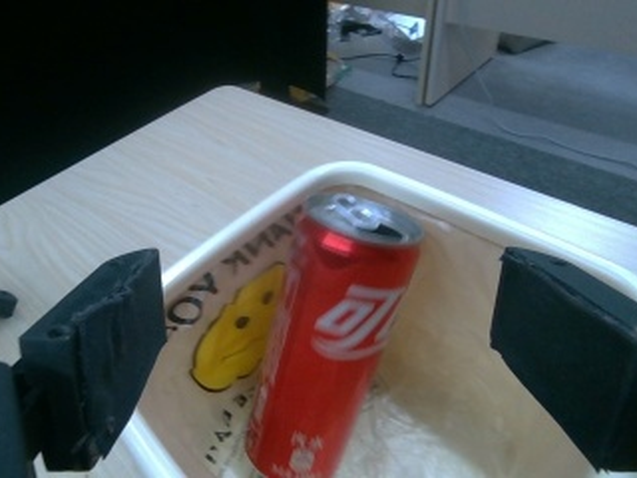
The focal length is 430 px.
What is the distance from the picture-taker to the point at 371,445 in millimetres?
256

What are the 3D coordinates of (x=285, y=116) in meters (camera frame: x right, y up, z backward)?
(-0.042, 0.153, -0.538)

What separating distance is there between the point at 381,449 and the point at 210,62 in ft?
4.321

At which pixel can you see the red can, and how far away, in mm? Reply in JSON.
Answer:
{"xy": [335, 339], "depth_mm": 186}

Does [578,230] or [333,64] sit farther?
[333,64]

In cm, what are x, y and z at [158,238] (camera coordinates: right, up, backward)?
(-15.2, 0.1, -40.0)

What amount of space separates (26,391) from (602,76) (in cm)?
220.7

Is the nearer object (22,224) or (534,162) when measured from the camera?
(22,224)

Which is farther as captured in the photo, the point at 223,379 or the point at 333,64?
the point at 333,64

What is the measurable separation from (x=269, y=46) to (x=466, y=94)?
2.680 ft

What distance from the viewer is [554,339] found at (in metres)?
0.081

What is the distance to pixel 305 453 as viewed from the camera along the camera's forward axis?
19.6cm

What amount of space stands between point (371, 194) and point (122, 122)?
1125 mm

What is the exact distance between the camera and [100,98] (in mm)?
1071

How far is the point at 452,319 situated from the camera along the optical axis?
0.731 ft

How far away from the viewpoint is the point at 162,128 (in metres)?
0.538

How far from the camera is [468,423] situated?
25.5cm

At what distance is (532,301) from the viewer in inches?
3.41
